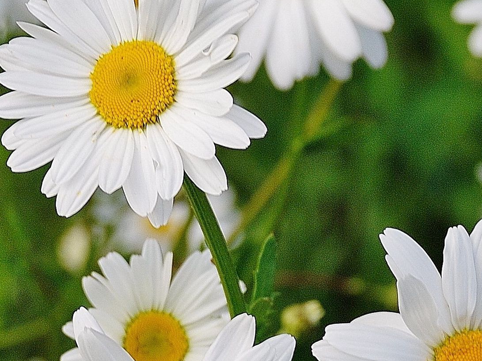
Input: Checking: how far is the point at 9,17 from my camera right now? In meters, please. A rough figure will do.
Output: I'd estimate 0.41 meters.
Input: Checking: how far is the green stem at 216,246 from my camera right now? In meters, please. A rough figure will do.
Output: I'd estimate 0.25 meters.
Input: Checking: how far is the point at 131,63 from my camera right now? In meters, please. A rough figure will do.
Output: I'd estimate 0.25 meters.
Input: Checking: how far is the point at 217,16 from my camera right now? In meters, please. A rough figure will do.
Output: I'd estimate 0.25 meters.
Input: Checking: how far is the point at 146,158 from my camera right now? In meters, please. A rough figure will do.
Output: I'd estimate 0.25 meters.
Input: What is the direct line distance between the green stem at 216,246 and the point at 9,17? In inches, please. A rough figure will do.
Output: roughly 7 inches
